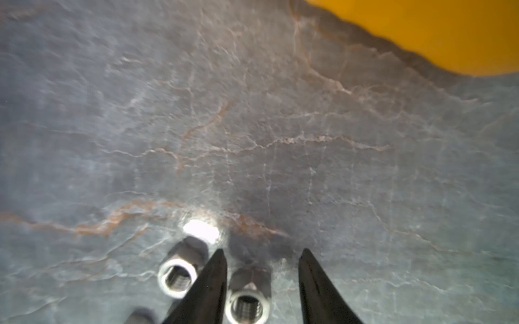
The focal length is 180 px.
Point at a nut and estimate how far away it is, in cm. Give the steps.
Pixel: (247, 305)
Edge pixels: (229, 295), (270, 298)
Apparent span = √((270 − 229)² + (298 − 295)²) = 41 px
Physical span ≈ 2.2 cm
Depth = focal length × physical span ÷ apparent span = 180 × 2.2 ÷ 41 = 9.7 cm
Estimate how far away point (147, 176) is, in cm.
9.7
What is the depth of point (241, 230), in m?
0.10
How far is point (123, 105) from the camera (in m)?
0.09
